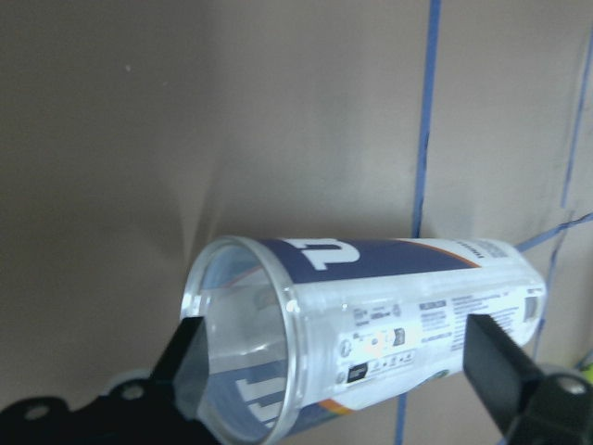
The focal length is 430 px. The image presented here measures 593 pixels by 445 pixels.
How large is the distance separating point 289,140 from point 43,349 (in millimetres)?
130

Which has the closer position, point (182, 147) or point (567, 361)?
point (182, 147)

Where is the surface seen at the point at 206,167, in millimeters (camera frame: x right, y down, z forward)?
(-41, -22, 180)

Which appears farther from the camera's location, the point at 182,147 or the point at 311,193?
the point at 311,193

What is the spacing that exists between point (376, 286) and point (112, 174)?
4.18 inches

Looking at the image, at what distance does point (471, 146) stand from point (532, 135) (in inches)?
3.69

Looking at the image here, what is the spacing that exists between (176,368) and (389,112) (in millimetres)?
184

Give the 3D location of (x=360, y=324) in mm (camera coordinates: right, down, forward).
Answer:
(20, 37, 153)

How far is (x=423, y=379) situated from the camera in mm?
191

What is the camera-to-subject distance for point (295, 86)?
0.200 m

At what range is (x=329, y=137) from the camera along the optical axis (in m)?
0.220

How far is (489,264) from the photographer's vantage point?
0.231m

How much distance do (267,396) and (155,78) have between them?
12.9cm

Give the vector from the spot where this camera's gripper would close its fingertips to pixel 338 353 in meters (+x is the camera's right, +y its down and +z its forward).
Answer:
(0.000, 0.006, -0.015)

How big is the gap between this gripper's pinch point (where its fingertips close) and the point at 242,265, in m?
0.047

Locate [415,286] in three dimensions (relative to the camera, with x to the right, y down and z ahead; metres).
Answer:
(0.046, 0.027, 0.180)

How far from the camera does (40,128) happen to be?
0.140 meters

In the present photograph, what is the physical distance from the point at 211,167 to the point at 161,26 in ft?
0.183

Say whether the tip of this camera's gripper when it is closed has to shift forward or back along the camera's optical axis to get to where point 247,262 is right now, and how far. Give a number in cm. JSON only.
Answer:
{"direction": "forward", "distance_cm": 1.9}

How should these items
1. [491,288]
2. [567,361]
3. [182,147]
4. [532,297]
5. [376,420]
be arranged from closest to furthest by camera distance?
[182,147]
[491,288]
[532,297]
[376,420]
[567,361]

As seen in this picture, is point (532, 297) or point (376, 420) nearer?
point (532, 297)

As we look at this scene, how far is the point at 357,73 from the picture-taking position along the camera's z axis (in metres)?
0.222

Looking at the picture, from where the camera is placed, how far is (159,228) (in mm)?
173

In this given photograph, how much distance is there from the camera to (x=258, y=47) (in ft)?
0.602

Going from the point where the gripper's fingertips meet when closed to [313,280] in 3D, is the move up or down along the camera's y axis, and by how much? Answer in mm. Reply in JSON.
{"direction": "up", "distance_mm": 18}

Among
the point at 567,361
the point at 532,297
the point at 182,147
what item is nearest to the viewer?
the point at 182,147

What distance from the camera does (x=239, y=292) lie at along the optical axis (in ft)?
0.597
